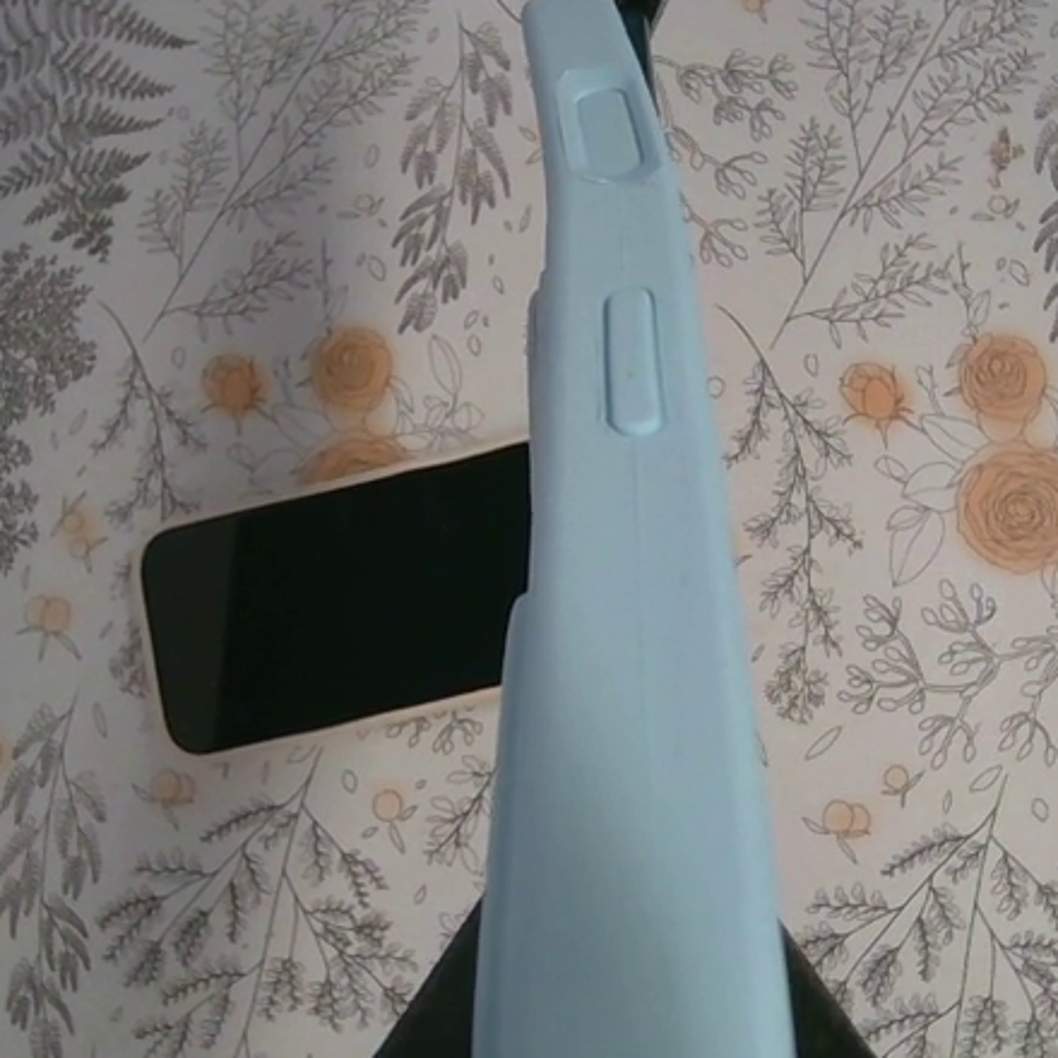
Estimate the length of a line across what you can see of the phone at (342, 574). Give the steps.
Physical size: about 7.0 cm
Opposite edges: (322, 490), (376, 714)
Size in the image = sqrt((376 - 322)^2 + (714 - 490)^2) = 230 px
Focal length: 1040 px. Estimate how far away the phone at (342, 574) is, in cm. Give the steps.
Depth = focal length * physical size / size in the image = 1040 * 7.0 / 230 = 31.7 cm
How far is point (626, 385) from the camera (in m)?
0.08
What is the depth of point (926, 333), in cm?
32.2
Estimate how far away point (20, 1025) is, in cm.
31.1
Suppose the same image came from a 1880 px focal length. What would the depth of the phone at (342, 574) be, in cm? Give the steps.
Depth = focal length * physical size / size in the image = 1880 * 7.0 / 230 = 57.2 cm
